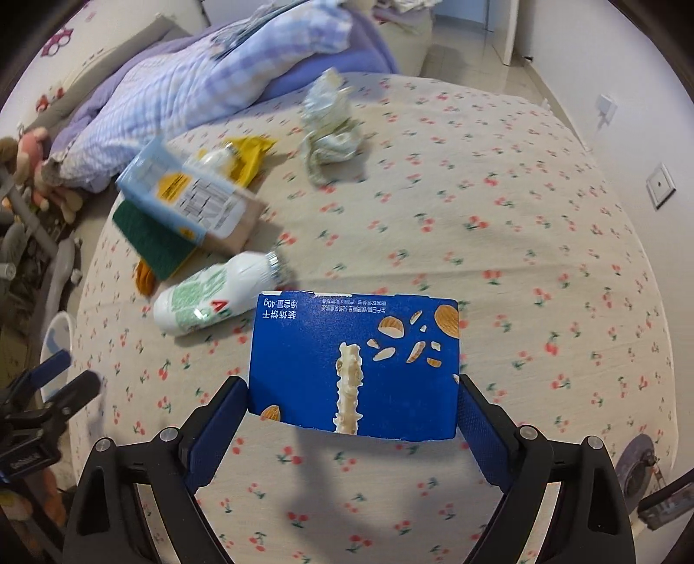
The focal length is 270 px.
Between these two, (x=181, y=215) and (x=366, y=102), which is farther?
(x=366, y=102)

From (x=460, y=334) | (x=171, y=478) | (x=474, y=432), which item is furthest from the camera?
(x=460, y=334)

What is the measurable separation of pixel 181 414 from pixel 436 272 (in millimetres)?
218

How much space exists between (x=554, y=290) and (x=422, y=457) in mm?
155

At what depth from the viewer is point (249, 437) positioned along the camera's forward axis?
15.4cm

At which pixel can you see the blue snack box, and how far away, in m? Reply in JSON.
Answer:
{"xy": [354, 360], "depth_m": 0.104}

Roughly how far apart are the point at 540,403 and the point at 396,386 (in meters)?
0.123

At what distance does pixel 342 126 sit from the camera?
0.208 meters

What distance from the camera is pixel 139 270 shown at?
203 millimetres

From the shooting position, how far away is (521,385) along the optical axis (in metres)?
0.145

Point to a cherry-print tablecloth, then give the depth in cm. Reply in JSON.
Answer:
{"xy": [499, 226], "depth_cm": 18.6}

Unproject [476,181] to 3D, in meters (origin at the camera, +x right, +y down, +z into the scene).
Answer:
(0.116, -0.113, 0.205)

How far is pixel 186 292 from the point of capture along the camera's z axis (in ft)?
0.560

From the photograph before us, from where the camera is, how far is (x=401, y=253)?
0.188 m

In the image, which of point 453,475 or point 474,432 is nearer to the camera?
point 474,432

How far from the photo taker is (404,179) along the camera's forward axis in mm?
212

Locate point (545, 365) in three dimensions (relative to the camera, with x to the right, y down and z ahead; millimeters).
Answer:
(137, 41, 146)

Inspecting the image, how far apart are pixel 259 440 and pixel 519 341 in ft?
0.613

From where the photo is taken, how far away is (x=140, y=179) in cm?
13.2
